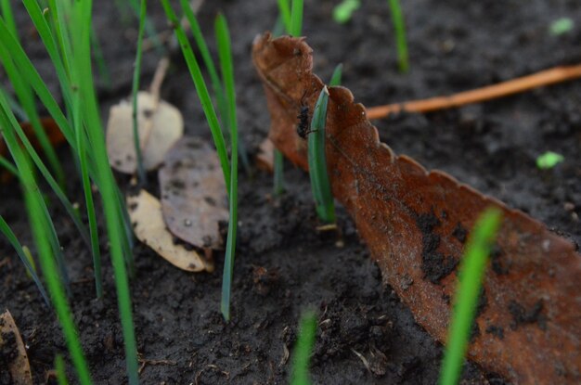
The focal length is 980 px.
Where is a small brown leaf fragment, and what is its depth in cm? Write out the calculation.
Location: (194, 193)
Endpoints: (186, 136), (201, 247)
Size in pixels = √((201 - 186)² + (247 - 136)²) = 112 px
Real size ≈ 2.0 cm
Depth = focal length · real size / size in pixels = 980 · 2.0 / 112 = 17.5 cm
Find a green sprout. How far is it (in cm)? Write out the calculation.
Location: (320, 161)
Endpoints: (323, 87), (324, 222)
Size in pixels = √((324 - 323)² + (222 - 87)²) = 135 px
Real size ≈ 2.1 cm
Depth = focal length · real size / size in pixels = 980 · 2.1 / 135 = 15.2 cm
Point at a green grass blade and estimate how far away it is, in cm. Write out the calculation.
Location: (232, 125)
Endpoints: (221, 14), (229, 317)
Size in pixels = √((229 - 221)² + (317 - 14)²) = 303 px
Real size ≈ 4.6 cm
Depth = focal length · real size / size in pixels = 980 · 4.6 / 303 = 14.9 cm
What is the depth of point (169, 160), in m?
0.18
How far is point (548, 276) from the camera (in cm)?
13.0
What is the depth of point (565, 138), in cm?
19.5
